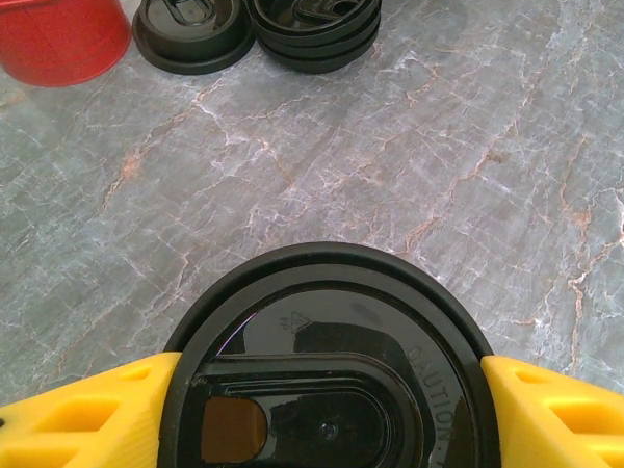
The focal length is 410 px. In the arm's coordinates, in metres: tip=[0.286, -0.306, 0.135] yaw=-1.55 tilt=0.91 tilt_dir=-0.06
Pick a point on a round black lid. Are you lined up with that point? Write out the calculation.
Round black lid: pixel (329, 361)
Spot straight below the gripper: (332, 378)
Error right in the picture ≈ -0.001 m
Error up in the picture ≈ 0.003 m
Picture right, in the arm's axes = (cos(yaw), sin(yaw)) = (cos(-1.55), sin(-1.55)) = (0.021, -1.000)
Picture up, in the arm's axes = (-sin(yaw), cos(yaw)) = (1.000, 0.021)
Move = error right × picture right + error up × picture up = -0.001 × (0.021, -1.000) + 0.003 × (1.000, 0.021) = (0.003, 0.001) m
Target = tip + move = (0.286, -0.306) + (0.003, 0.001) = (0.289, -0.305) m
Length of the move = √(0.003² + 0.001²) = 0.003 m
Lined up (within 0.02 m)? 0.003 < 0.02, so yes
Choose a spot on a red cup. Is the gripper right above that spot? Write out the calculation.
Red cup: pixel (63, 23)
Spot straight below the gripper: (332, 378)
Error right in the picture ≈ -0.154 m
Error up in the picture ≈ 0.207 m
Picture right, in the arm's axes = (cos(yaw), sin(yaw)) = (cos(-1.55), sin(-1.55)) = (0.021, -1.000)
Picture up, in the arm's axes = (-sin(yaw), cos(yaw)) = (1.000, 0.021)
Move = error right × picture right + error up × picture up = -0.154 × (0.021, -1.000) + 0.207 × (1.000, 0.021) = (0.204, 0.158) m
Target = tip + move = (0.286, -0.306) + (0.204, 0.158) = (0.490, -0.148) m
Length of the move = √(0.204² + 0.158²) = 0.258 m
Lined up (within 0.02 m)? 0.258 ≥ 0.02, so no
